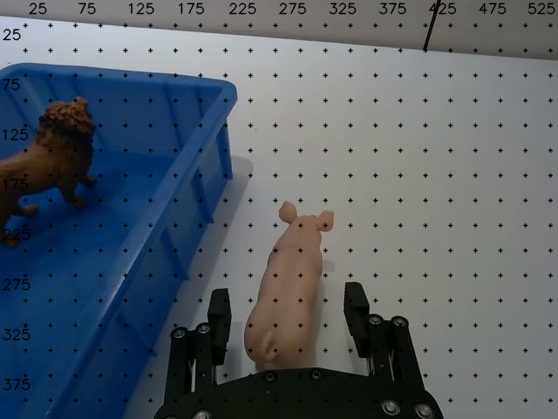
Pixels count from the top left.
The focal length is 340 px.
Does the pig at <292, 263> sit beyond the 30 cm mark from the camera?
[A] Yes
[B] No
[B]
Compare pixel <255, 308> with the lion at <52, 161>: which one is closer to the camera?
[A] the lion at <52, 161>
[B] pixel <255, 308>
[B]
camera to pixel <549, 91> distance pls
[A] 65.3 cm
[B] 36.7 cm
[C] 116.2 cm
[B]
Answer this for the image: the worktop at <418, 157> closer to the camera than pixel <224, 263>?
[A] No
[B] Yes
[A]
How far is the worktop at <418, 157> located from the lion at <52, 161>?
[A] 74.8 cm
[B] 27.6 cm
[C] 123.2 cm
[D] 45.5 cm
[B]
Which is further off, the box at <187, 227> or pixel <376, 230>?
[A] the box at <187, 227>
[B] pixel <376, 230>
[B]
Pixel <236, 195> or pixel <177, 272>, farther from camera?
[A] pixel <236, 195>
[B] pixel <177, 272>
[A]
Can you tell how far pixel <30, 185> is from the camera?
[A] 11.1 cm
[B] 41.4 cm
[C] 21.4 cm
[C]
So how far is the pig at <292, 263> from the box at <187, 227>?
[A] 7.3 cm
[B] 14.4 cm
[A]
